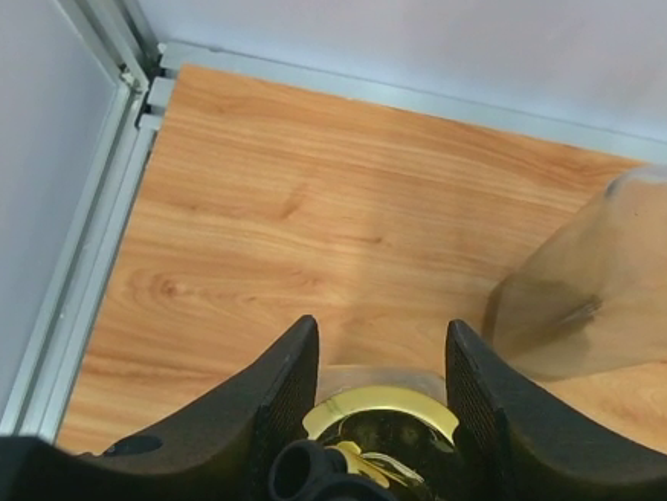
Say whether the point at x=403, y=468 is located less than 20 centimetres from the camera that shot this. Yes or no?
Yes
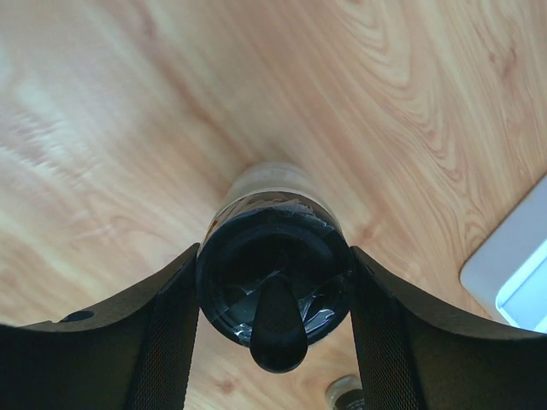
Say whether the small jar at pixel x=347, y=395 is located less than 80 centimetres from the camera that shot this. Yes or no?
Yes
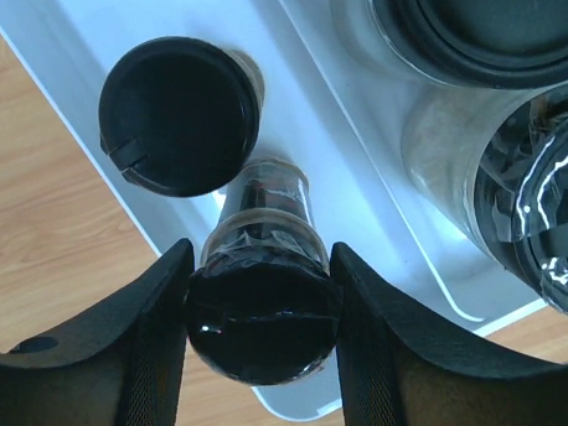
Say whether the small black-lidded jar at pixel x=262, y=320 is located less than 7 centimetres from the camera that shot this. Yes or no?
No
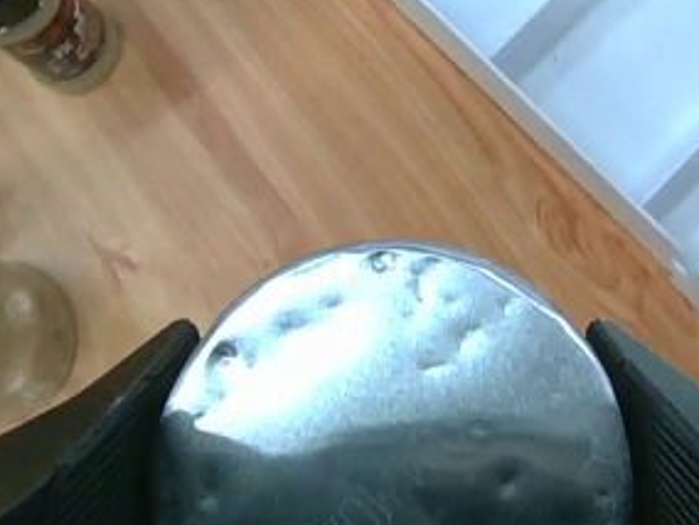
Say whether the point at x=252, y=472 is located less than 5 centimetres from the camera that shot this. Yes or no?
No
